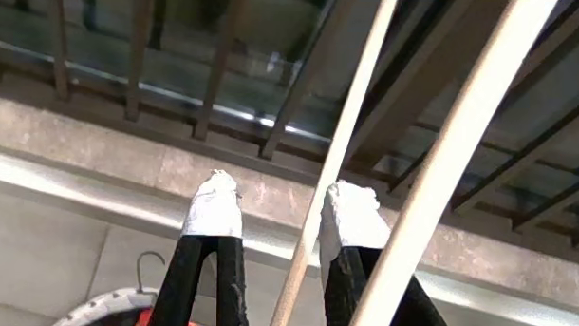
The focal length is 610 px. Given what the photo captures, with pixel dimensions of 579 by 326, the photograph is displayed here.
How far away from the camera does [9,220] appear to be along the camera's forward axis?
4.073 ft

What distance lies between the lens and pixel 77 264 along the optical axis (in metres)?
1.237

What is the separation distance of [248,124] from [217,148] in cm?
7.0

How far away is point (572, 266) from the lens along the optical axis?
1242 mm

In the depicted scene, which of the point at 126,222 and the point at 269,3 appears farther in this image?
the point at 126,222

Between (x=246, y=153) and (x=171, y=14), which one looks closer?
(x=171, y=14)

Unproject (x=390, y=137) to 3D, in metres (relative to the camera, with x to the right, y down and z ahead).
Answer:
(0.165, -0.041, 1.068)

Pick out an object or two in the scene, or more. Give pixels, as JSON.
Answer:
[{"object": "white wire hanger", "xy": [139, 272]}]

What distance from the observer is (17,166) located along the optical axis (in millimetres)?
1198

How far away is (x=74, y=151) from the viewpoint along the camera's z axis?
1088 millimetres

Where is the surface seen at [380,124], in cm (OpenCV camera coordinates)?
(14.1, -6.1, 102.3)

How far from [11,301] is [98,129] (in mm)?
402

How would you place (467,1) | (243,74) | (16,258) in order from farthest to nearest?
(16,258) → (243,74) → (467,1)

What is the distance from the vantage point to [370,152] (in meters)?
1.111

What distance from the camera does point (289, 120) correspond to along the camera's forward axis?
1055 mm

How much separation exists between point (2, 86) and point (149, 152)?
279 mm

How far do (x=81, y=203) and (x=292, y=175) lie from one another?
1.447 feet

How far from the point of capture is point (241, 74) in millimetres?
1012
